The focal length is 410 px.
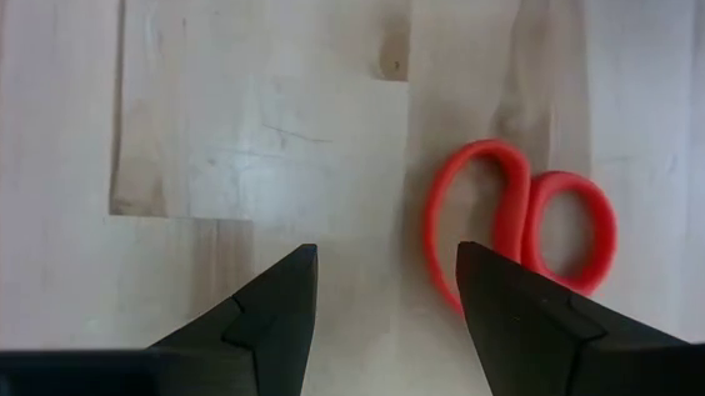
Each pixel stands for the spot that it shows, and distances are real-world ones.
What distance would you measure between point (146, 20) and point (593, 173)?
14.7 centimetres

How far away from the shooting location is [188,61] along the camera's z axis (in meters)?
0.125

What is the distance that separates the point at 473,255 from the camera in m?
0.096

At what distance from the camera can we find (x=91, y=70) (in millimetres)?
125

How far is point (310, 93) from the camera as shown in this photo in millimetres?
126

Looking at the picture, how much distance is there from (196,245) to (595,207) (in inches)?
4.89

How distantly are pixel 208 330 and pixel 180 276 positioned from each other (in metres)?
0.070

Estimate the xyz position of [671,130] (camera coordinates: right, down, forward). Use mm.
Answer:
(102, -22, 127)

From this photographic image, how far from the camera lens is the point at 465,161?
12.3cm

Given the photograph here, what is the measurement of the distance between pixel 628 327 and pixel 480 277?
3.2cm

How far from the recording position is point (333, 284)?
0.126m

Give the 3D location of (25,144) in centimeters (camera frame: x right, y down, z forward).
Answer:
(-10.0, -1.6, 12.5)

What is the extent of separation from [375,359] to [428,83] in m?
0.087

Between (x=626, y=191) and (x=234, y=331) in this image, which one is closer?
(x=234, y=331)

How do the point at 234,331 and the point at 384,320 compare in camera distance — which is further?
the point at 384,320

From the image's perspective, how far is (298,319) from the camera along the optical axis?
8.3cm

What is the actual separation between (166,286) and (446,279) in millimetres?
86

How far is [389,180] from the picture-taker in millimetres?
126

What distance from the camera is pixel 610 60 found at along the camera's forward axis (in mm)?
127

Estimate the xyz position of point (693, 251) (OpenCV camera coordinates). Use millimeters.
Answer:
(109, 17, 127)
